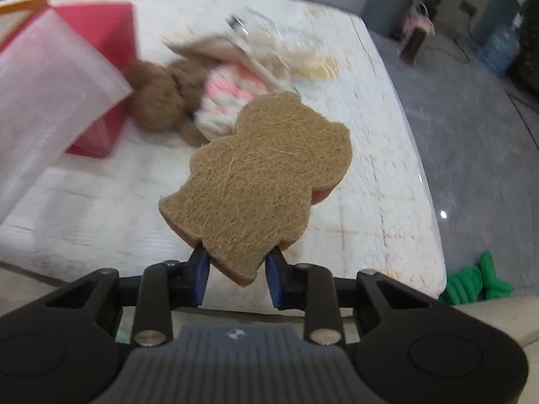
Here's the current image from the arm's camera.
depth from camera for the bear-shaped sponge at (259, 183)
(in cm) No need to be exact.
14 cm
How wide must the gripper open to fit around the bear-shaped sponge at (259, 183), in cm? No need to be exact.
6 cm
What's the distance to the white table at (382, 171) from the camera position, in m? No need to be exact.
0.31 m
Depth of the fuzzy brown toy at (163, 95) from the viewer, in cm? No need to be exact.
27 cm
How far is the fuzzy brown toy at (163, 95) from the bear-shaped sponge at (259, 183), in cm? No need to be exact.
18 cm
